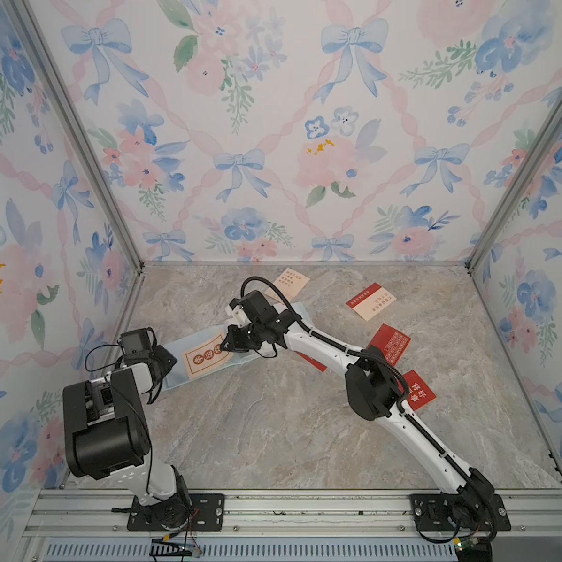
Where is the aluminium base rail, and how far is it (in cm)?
(43, 514), 76.5 cm
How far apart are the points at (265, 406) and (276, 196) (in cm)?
61.2
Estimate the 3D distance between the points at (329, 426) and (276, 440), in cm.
13.8
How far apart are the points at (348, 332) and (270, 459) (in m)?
0.425
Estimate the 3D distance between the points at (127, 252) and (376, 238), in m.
0.841
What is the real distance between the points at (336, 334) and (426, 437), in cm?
42.8
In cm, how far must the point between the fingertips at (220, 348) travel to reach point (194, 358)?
8.0
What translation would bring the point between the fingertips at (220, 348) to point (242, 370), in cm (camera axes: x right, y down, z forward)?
6.3, 6.1, -1.1
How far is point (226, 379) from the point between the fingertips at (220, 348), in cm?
9.0
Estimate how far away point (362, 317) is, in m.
1.088
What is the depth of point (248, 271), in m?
1.217
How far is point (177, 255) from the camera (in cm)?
123.8
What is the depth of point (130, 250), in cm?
118.6
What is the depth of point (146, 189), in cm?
104.5
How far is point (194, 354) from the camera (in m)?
0.999
